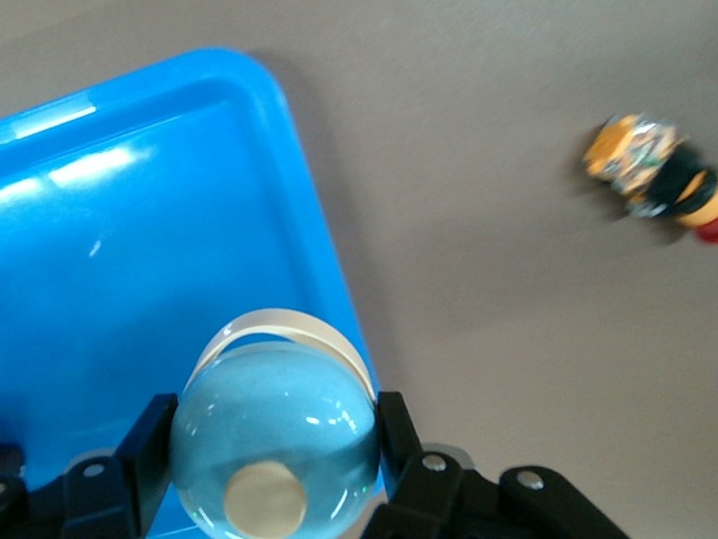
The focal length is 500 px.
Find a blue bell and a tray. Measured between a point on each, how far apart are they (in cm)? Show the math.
Blue bell: at (274, 439), depth ≈ 11.9 cm
Tray: at (318, 243), depth ≈ 25.3 cm
Offset in the image plane ≈ 4.6 cm
Depth offset = 25.3 - 11.9 = 13.4 cm
Total distance = √(offset in the image plane² + depth offset²) = √(4.6² + 13.4²) = 14.2 cm
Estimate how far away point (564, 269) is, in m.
0.282
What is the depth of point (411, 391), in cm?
30.2
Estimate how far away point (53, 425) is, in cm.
31.5
